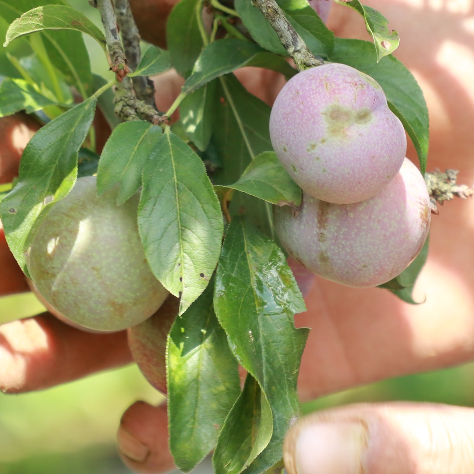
The ripening plum fruit at <93, 260> closer than pixel <33, 363>? Return a boolean.
True
How far from the camera would you say the pink plum at <360, 232> is? Answer in a sentence.
That's 289mm.
Give the 3D distance separating the pink plum at <360, 232> and the ripening plum fruit at <93, 260>. Tell me briefly.
Around 76mm.
What's the distance to pixel <351, 253> from the camera position? Tell me briefly.
Roughly 290mm.
